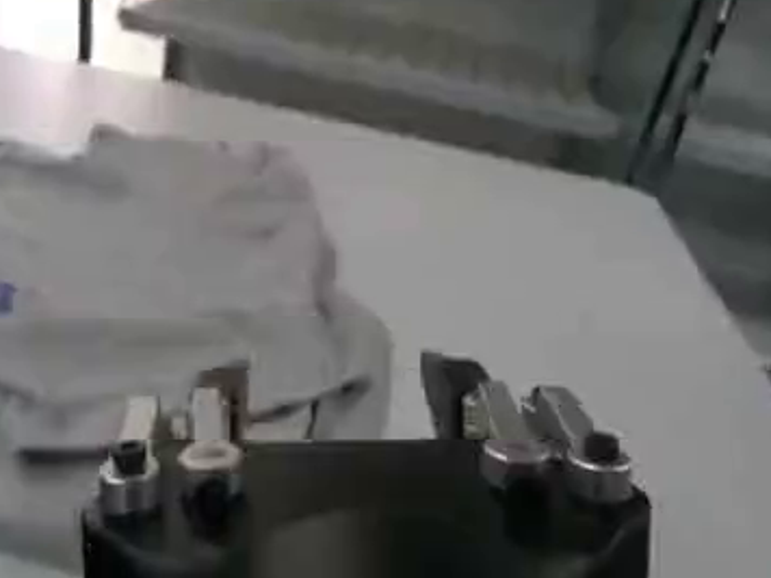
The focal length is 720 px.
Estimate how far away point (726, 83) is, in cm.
145.3
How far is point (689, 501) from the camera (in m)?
0.355
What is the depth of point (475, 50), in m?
1.455
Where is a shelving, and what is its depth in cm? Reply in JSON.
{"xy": [434, 66], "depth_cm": 131.4}
